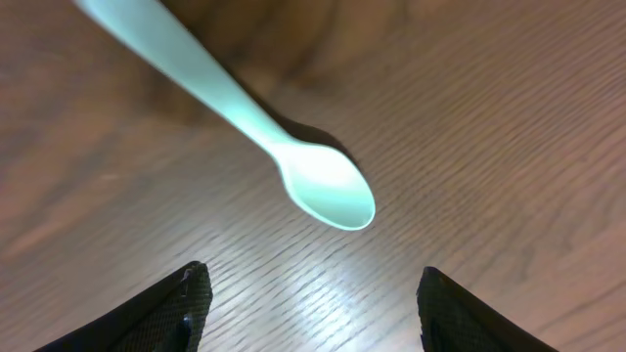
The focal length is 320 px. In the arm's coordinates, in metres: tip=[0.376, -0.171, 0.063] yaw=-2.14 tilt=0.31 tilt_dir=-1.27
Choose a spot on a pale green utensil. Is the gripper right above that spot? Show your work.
Pale green utensil: pixel (327, 187)
Spot straight below the gripper: (282, 215)
Error right in the picture ≈ 0.023 m
Error up in the picture ≈ 0.015 m
Picture right, in the arm's axes = (cos(yaw), sin(yaw)) = (cos(-2.14), sin(-2.14)) = (-0.539, -0.842)
Picture up, in the arm's axes = (-sin(yaw), cos(yaw)) = (0.842, -0.539)
Move = error right × picture right + error up × picture up = 0.023 × (-0.539, -0.842) + 0.015 × (0.842, -0.539) = (0.000, -0.027) m
New position = tip + move = (0.376, -0.171) + (0.000, -0.027) = (0.376, -0.198) m
Length of the move = √(0.000² + (-0.027)²) = 0.027 m
Lined up (within 0.02 m)? 0.027 ≥ 0.02, so no
